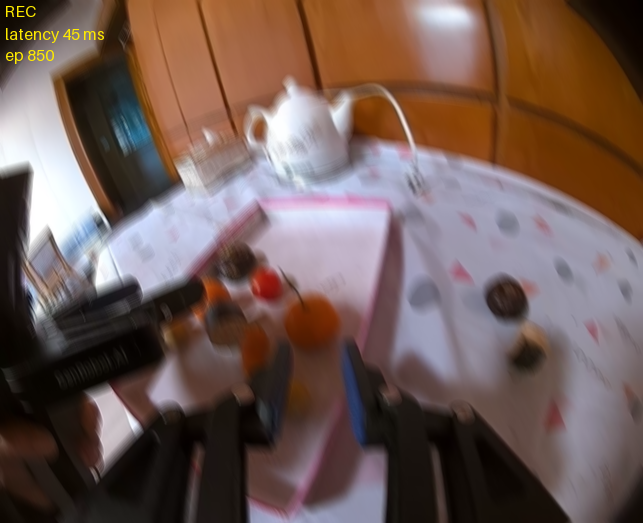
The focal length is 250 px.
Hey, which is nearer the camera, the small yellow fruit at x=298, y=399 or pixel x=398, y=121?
the small yellow fruit at x=298, y=399

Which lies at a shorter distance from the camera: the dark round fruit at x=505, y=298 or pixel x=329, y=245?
the dark round fruit at x=505, y=298

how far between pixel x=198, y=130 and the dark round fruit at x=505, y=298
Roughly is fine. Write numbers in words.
one hundred twelve centimetres

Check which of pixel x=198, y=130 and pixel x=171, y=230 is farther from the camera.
pixel x=198, y=130

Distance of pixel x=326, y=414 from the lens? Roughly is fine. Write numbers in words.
fifteen centimetres

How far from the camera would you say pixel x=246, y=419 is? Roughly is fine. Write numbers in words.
seven centimetres

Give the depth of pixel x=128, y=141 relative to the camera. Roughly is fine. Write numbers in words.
two hundred eighty centimetres

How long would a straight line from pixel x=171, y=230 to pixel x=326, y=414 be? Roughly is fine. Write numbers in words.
forty-five centimetres

